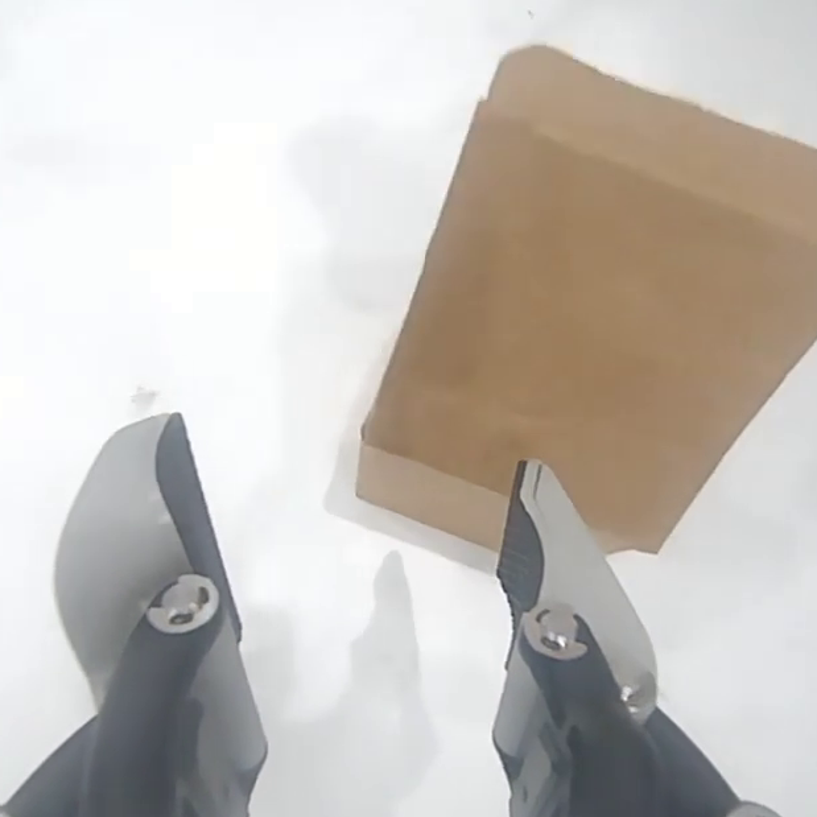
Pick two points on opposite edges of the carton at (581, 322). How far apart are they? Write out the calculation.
Real size ≈ 7.9 cm
Endpoints: (424, 263), (771, 395)
Size in pixels = sqrt((771 - 424)^2 + (395 - 263)^2) = 371 px
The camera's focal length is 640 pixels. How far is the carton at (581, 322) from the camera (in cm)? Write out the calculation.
Distance = focal length * real size / size in pixels = 640 * 7.9 / 371 = 13.6 cm
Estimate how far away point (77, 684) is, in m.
0.22
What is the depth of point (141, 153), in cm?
26.0
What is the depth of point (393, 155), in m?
0.27
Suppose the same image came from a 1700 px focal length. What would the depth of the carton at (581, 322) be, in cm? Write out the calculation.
Distance = focal length * real size / size in pixels = 1700 * 7.9 / 371 = 36.2 cm
